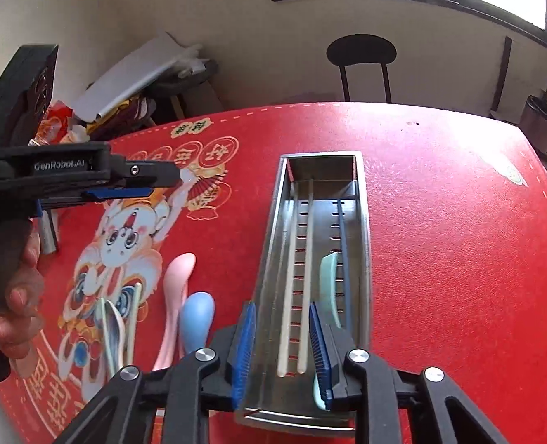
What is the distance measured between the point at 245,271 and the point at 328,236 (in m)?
0.098

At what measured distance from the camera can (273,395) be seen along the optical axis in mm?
186

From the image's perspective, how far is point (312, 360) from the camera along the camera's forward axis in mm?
198

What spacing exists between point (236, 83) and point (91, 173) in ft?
3.986

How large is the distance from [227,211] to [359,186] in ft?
0.556

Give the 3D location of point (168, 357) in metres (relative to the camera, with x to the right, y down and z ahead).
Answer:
(-0.110, 0.137, 0.218)

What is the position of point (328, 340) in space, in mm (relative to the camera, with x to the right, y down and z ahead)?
(21, 46, 89)

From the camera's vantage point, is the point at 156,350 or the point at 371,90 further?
the point at 371,90

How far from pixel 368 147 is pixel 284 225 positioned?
0.187 meters

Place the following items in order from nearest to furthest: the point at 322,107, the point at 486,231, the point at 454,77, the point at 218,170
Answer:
the point at 486,231 < the point at 218,170 < the point at 322,107 < the point at 454,77

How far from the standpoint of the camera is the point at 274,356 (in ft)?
0.680

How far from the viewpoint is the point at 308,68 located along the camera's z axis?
997 millimetres

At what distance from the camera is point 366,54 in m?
0.683

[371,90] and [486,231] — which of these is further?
[371,90]

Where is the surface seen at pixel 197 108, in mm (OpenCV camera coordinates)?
(-400, -606, 1207)

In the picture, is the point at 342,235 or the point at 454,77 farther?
the point at 454,77

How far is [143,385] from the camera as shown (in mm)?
63

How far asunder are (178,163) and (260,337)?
347 mm

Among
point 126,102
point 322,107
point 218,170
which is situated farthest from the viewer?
point 126,102

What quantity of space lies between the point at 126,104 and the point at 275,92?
0.693 metres

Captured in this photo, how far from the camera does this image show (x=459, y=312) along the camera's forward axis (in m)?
0.187

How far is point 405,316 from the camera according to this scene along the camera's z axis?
0.202 meters

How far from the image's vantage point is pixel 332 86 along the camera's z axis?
1.046 metres
